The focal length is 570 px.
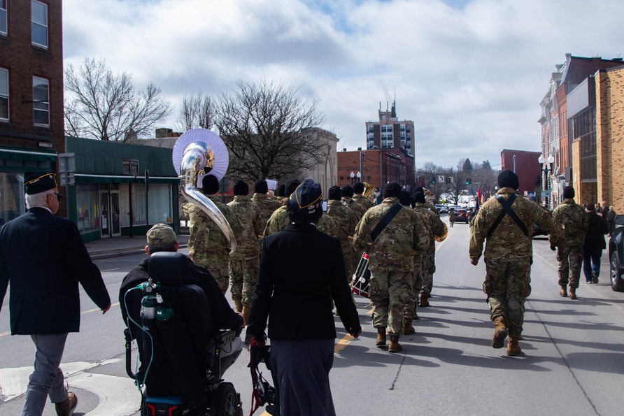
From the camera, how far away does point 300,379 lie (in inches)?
138

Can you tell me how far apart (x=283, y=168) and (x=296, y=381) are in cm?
3569

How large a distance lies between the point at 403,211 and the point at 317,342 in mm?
3677

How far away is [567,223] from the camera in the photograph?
10.9 m

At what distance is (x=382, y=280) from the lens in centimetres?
692

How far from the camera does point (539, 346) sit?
7.20 metres

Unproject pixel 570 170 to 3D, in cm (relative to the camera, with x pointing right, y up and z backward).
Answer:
(1711, 246, -3844)

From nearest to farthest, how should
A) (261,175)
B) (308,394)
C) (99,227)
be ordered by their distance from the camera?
(308,394), (99,227), (261,175)

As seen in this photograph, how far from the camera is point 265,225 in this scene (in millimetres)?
8027

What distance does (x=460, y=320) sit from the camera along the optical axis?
886 cm

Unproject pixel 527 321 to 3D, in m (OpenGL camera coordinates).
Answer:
(3.22, -1.71, -8.69)

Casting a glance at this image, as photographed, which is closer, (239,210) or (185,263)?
(185,263)

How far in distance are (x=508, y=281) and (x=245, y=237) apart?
337cm

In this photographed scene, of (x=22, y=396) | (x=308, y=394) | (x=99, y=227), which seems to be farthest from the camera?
(x=99, y=227)

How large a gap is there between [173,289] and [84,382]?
2.54m

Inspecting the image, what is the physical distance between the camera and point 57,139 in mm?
23827

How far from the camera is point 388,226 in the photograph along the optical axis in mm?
6937

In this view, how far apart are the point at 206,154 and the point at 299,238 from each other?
3.68 m

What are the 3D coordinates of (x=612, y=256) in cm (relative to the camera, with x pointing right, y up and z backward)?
(609, -98, -1180)

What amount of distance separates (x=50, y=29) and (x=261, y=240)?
67.6 feet

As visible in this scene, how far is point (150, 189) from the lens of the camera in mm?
30425

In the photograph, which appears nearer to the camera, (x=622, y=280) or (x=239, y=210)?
(x=239, y=210)

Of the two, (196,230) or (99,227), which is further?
(99,227)
